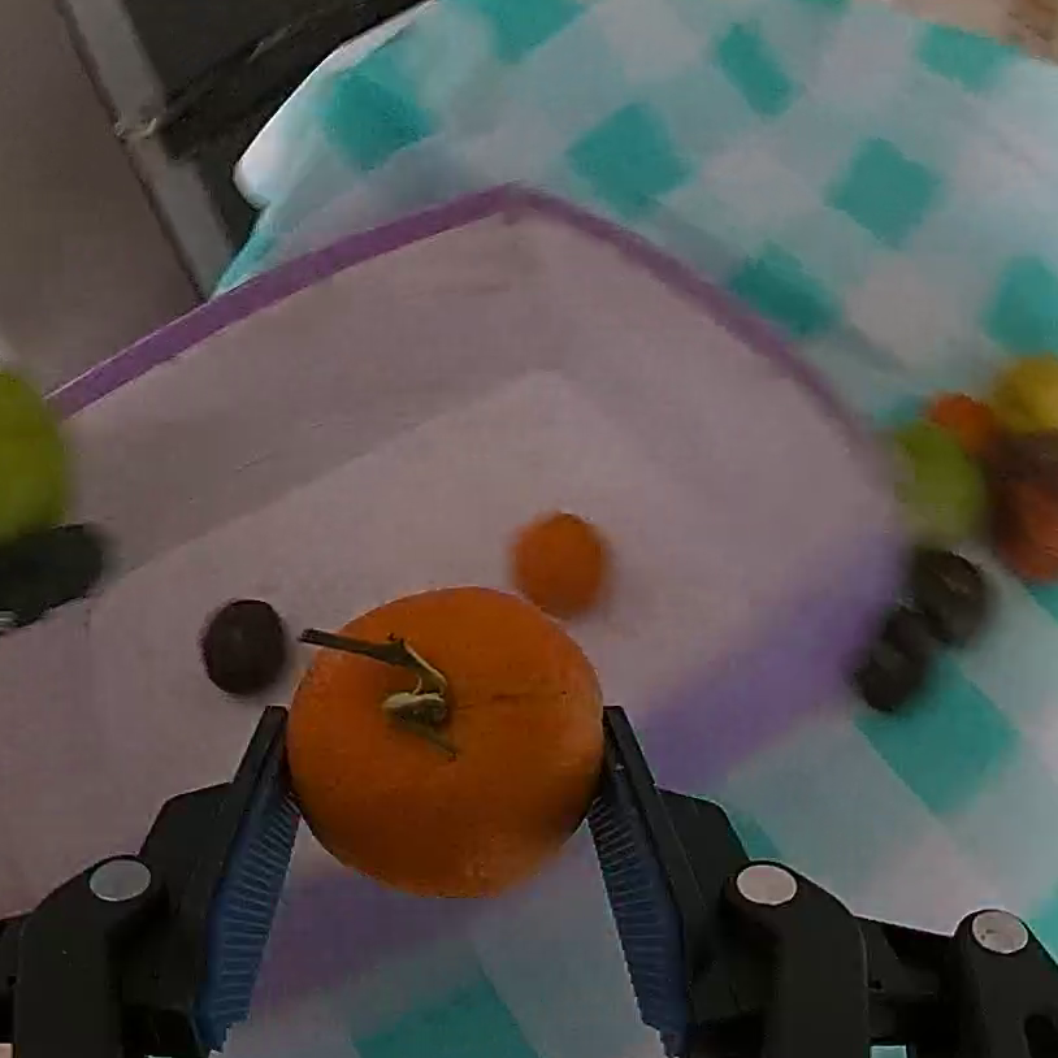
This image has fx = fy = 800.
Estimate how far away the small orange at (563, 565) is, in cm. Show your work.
Physical size ≈ 4.0 cm
Opposite edges: (511, 565), (607, 565)
Apparent size = 607 - 511 = 96 px
Depth = focal length × physical size / apparent size = 800 × 4.0 / 96 = 33.3 cm
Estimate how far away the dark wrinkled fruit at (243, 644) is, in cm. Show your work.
Physical size ≈ 4.2 cm
Opposite edges: (233, 600), (255, 691)
Apparent size = √((255 - 233)² + (691 - 600)²) = 94 px
Depth = focal length × physical size / apparent size = 800 × 4.2 / 94 = 35.7 cm
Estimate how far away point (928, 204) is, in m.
0.356
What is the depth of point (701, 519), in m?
0.353
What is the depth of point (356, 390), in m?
0.403
